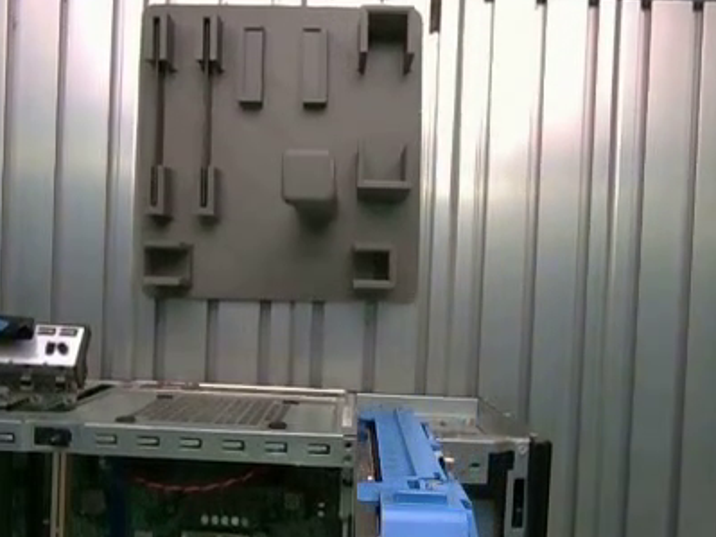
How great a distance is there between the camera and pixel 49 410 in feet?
1.313

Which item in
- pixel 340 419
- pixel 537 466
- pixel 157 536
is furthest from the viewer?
pixel 157 536

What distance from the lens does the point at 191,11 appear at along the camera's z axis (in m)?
0.529

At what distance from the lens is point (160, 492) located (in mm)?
516

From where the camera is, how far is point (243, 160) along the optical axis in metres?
0.532

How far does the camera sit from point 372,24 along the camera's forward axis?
0.527 meters

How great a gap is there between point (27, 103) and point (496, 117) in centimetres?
35.4

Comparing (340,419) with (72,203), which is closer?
(340,419)

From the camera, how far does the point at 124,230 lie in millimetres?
538

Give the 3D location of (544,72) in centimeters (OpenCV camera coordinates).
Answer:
(14.1, -14.7, 54.6)

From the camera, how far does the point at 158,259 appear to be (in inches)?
19.97

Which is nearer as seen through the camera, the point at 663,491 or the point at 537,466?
the point at 537,466

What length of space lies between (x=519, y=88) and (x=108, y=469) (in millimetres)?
419

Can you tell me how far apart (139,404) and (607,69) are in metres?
0.415

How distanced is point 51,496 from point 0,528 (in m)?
0.039

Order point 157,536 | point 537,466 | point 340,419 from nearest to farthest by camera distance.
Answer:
point 537,466 → point 340,419 → point 157,536

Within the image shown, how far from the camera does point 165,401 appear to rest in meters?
0.437

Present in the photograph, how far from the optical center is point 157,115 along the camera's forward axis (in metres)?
0.530

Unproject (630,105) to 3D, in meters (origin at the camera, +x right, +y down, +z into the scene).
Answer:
(0.207, -0.123, 0.545)

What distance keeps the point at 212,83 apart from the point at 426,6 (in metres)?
0.170

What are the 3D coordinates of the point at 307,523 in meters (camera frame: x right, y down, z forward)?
(-0.037, 0.190, 0.517)

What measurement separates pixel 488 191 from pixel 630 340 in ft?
0.515
